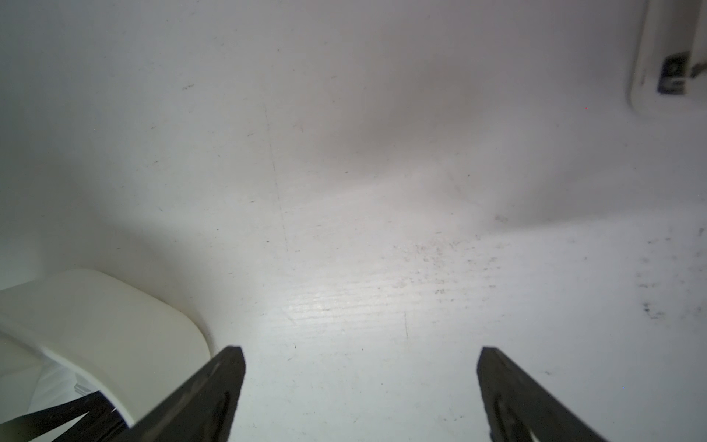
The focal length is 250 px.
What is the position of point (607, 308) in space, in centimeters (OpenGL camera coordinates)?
(13.5, -4.4, -13.1)

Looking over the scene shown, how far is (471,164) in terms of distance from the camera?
126 mm

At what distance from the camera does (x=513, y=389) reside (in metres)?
0.074

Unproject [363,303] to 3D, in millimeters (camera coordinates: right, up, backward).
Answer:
(7, -50, -159)

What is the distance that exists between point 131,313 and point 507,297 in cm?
23.6

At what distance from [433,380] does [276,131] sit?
0.177 metres

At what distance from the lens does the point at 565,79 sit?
0.109m

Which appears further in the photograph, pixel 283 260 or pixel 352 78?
pixel 283 260

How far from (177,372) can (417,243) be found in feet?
0.555

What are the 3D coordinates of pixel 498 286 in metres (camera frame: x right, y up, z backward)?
(0.082, -0.035, -0.140)

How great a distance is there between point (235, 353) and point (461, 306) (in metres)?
0.121

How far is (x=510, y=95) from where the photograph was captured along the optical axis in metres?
0.115

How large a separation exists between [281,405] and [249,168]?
17.4 centimetres

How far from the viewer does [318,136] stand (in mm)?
136

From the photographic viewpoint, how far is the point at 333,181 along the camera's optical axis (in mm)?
141

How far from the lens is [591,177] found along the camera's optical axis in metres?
0.117

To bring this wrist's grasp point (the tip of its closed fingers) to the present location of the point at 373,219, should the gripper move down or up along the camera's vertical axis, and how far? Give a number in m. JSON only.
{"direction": "up", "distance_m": 0.051}

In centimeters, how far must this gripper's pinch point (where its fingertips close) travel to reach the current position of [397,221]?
7.2

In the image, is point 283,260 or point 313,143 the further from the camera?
point 283,260

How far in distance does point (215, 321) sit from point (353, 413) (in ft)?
0.402

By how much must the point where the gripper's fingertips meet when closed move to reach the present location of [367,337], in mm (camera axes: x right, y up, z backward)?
(9, -22, -70)

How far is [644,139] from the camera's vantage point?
0.359ft

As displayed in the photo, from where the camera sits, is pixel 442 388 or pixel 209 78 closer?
pixel 209 78

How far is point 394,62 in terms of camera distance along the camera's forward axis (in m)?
0.120

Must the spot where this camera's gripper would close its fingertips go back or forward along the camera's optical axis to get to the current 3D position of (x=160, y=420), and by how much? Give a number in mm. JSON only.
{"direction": "back", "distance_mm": 32}
